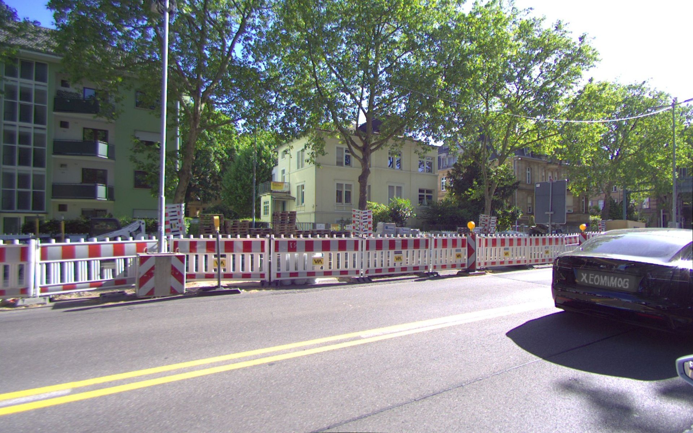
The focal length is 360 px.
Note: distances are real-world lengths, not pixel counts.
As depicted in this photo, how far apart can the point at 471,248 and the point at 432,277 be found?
191 cm

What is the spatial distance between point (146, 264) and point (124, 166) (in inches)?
900

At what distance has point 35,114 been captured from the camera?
998 inches

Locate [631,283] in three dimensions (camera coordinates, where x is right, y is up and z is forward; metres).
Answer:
(3.38, -0.74, 4.25)

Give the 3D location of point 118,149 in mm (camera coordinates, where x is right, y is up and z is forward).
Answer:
(-16352, 4744, 25231)

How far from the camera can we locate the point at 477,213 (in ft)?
126

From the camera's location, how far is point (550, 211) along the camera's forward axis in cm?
1379

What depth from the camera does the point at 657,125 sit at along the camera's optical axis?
36.2 m

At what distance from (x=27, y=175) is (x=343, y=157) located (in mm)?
25258

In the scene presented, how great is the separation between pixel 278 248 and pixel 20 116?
25256 millimetres

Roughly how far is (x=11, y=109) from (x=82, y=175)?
6.66m

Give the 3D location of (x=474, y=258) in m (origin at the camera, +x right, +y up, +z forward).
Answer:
(3.72, -1.13, 10.57)

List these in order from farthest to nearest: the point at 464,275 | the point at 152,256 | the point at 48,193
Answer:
1. the point at 48,193
2. the point at 464,275
3. the point at 152,256

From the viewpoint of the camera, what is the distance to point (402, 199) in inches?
1220

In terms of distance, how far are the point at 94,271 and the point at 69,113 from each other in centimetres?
1726

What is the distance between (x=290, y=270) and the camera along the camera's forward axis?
317 inches

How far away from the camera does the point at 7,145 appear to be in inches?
923

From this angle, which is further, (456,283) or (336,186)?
(336,186)

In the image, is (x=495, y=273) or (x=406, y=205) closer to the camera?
(x=495, y=273)

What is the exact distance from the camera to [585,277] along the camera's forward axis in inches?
183

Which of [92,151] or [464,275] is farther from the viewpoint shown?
[92,151]

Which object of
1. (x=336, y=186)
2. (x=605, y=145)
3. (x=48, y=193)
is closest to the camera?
(x=48, y=193)

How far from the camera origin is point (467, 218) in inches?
1415
